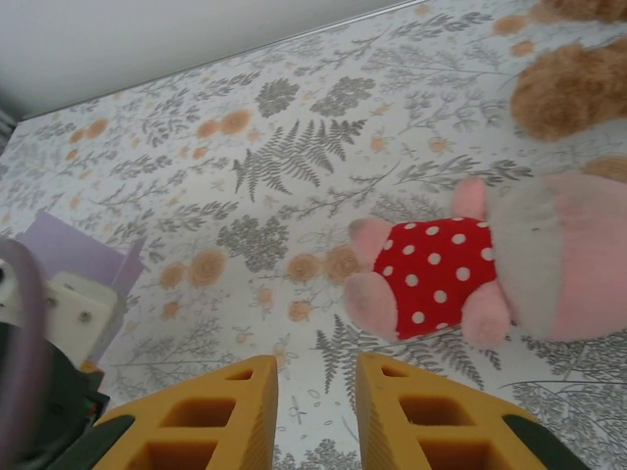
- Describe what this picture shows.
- An open yellow gripper is over a floral-patterned surface with a pink plush toy in a red polka-dot outfit, some brown fluffy items at the upper right, and a partly visible purple, white and dark cluster of objects at the left.
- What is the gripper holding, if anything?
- Nothing
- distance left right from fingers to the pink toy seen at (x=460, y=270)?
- Right 3 inches
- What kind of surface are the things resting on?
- A white surface with a floral and leaf pattern
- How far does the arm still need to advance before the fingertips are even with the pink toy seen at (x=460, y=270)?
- About 5 inches
